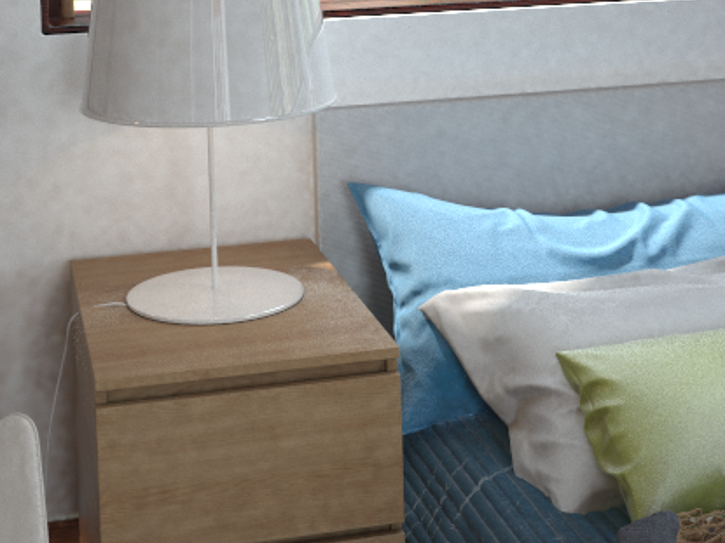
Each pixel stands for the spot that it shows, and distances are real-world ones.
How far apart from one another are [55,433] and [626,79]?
1.22 m

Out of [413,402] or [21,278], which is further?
[21,278]

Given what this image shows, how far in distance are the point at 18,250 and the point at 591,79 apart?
1.10 metres

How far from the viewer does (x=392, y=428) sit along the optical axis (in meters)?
2.27

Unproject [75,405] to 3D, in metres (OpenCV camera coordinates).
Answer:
(-0.49, 0.22, 2.74)

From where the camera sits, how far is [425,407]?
99.6 inches

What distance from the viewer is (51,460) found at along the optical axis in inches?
112

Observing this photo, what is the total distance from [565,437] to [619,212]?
0.62 metres

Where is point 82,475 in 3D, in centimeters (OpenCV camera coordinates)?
(-45, 32, 262)

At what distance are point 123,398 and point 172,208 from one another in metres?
0.64

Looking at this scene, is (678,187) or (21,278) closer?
(21,278)

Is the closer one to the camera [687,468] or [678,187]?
[687,468]

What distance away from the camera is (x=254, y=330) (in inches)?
91.9

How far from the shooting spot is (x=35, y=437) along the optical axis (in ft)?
6.94

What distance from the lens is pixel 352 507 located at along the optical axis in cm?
229

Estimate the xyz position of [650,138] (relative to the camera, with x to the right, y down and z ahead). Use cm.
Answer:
(55, -25, 292)

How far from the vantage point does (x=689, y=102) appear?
291 centimetres

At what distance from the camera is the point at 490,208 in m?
2.76

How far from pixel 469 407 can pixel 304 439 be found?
1.31 feet

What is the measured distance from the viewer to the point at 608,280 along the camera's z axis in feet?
8.20

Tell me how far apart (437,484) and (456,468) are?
4cm

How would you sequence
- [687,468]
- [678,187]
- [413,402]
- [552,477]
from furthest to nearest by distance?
[678,187], [413,402], [552,477], [687,468]

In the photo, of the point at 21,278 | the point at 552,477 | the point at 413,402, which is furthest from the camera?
the point at 21,278
